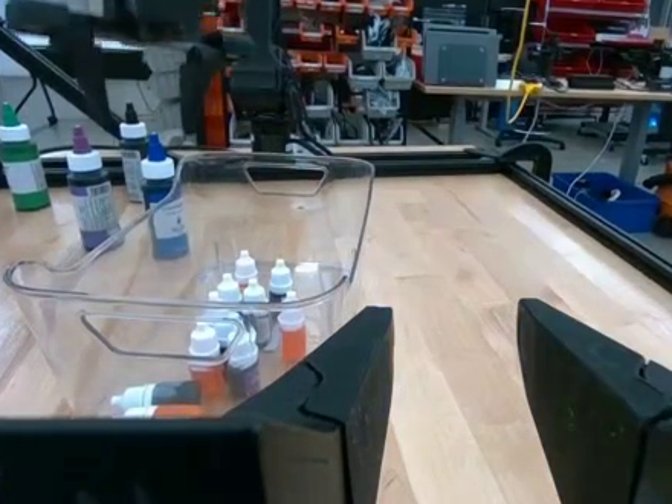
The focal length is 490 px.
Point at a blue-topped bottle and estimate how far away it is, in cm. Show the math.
Pixel: (159, 187)
Edge pixels: (152, 133), (173, 258)
Size in the image = √((173 - 152)² + (258 - 133)²) = 127 px
Real size ≈ 11.9 cm
Depth = focal length · real size / size in the image = 490 · 11.9 / 127 = 45.9 cm
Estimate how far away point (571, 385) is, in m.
0.08
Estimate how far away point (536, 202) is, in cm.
68.1
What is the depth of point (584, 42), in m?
3.49
